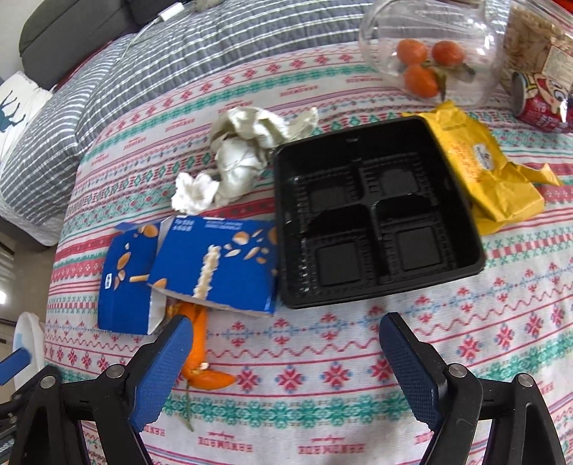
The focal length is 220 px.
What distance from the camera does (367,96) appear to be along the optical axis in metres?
0.194

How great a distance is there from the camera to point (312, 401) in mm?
119

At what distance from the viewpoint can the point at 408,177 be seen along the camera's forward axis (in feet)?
0.484

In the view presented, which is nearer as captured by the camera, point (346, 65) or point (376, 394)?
point (376, 394)

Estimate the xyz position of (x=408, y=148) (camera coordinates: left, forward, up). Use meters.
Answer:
(-0.088, 0.149, 0.065)

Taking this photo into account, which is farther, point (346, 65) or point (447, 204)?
point (346, 65)

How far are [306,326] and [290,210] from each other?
2.95 inches

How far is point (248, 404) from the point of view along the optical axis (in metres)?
0.126

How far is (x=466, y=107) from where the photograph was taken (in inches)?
6.19

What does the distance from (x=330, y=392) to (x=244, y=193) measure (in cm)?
15.3

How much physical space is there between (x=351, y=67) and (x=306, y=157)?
15.4cm

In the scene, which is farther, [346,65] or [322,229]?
[346,65]

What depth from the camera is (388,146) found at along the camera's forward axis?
0.496ft

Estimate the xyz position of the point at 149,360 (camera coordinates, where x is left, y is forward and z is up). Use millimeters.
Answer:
(51, 68, -45)

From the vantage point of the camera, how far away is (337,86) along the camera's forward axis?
0.207 metres

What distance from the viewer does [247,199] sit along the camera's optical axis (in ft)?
0.591

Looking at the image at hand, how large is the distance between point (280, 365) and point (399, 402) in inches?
3.10
